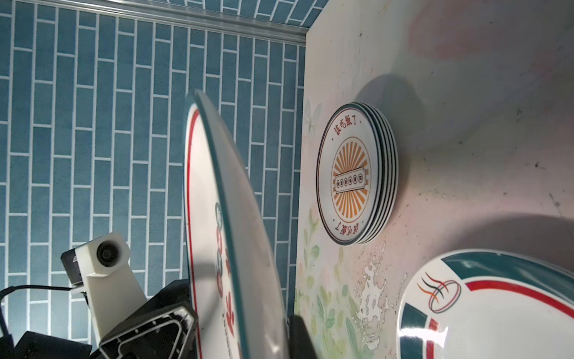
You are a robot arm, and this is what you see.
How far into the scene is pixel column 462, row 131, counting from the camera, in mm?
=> 239 mm
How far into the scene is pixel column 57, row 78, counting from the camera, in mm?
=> 573 mm
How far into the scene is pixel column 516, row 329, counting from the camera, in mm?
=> 190 mm
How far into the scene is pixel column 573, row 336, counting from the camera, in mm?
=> 161 mm
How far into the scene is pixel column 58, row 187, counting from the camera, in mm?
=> 577 mm
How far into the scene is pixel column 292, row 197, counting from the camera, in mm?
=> 731 mm
